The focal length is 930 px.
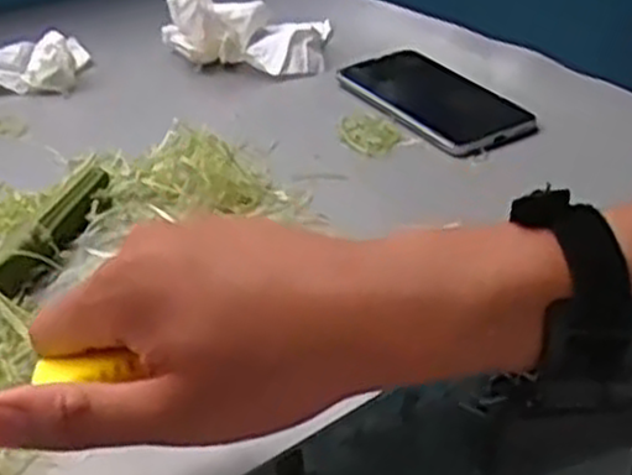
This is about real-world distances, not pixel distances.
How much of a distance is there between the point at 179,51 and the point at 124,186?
0.705 ft

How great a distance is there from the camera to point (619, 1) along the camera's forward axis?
5.509 ft

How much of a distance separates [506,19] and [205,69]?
1.241 metres

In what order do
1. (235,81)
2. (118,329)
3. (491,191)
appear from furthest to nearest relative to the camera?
(235,81) → (491,191) → (118,329)

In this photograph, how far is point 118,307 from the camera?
1.013 ft

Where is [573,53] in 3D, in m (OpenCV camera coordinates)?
(0.508, -0.359, 1.837)

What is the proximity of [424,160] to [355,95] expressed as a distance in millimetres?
104

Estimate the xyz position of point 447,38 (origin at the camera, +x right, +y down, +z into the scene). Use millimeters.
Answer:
(108, -159, 768)

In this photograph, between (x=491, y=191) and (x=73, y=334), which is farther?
(x=491, y=191)

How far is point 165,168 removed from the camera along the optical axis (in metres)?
0.602

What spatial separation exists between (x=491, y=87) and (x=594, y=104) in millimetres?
80

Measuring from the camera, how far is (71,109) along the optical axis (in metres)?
0.733

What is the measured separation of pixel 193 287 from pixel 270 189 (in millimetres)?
289

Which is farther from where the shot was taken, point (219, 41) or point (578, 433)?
point (219, 41)

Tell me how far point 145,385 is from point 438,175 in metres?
0.344

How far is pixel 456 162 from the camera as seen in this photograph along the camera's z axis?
2.019 feet

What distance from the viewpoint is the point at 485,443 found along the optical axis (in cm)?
33.1

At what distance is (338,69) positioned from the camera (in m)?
0.739

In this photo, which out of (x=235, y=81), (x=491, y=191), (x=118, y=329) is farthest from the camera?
(x=235, y=81)

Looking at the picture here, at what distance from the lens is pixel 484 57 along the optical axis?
0.742 meters

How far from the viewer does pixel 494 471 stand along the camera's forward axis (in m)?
0.331

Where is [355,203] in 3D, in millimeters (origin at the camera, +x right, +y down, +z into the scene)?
(25, -20, 575)
